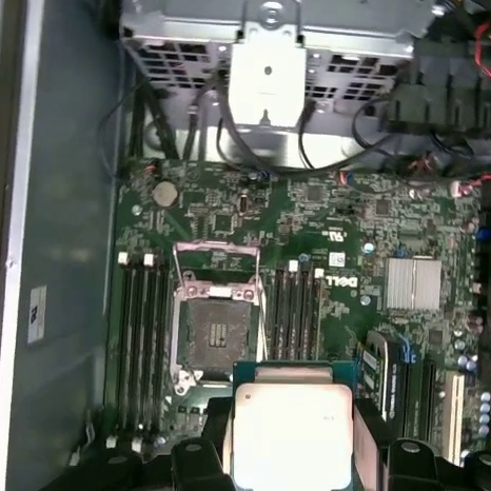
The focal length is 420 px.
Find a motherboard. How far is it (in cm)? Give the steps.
Location: (241, 267)
Edge pixels: (111, 299), (478, 321)
Apparent size = sqrt((478 - 111)**2 + (321 - 299)**2) = 368 px
Actual size ~ 30.5 cm
Depth = focal length * actual size / apparent size = 420 * 30.5 / 368 = 34.8 cm
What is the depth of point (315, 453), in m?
0.148
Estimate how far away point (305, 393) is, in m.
0.149
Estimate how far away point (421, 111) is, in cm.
27.9
